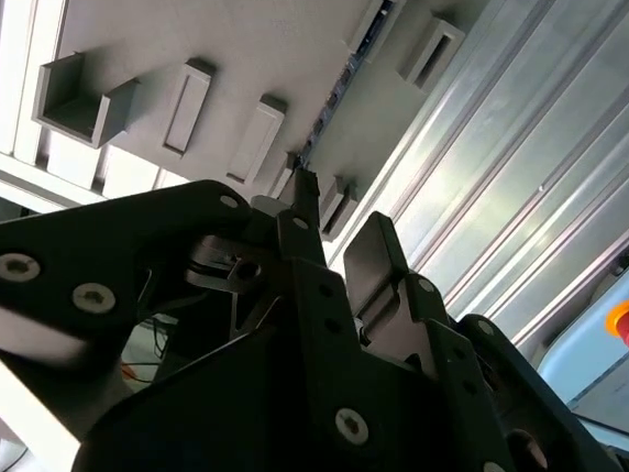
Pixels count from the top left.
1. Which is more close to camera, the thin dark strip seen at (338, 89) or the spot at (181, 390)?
The spot at (181, 390)
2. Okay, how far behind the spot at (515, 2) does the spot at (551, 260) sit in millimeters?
87 mm
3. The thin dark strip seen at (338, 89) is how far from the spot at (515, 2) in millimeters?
108 mm
